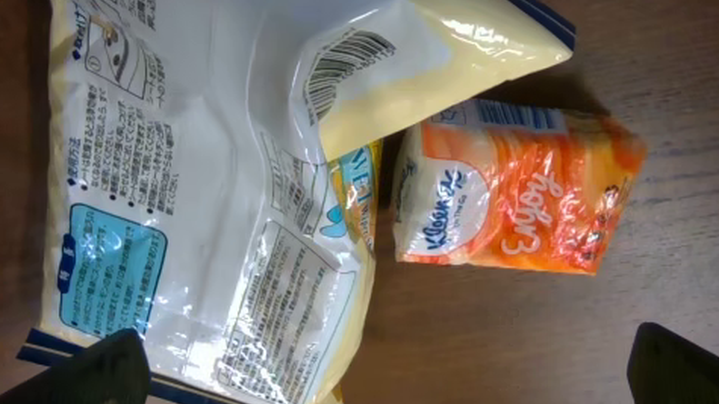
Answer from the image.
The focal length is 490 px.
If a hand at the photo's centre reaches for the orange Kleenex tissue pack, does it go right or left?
Right
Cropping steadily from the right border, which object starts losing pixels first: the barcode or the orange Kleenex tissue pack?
The orange Kleenex tissue pack
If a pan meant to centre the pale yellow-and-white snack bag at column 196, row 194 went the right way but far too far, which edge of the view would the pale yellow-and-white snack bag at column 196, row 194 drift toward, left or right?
Right
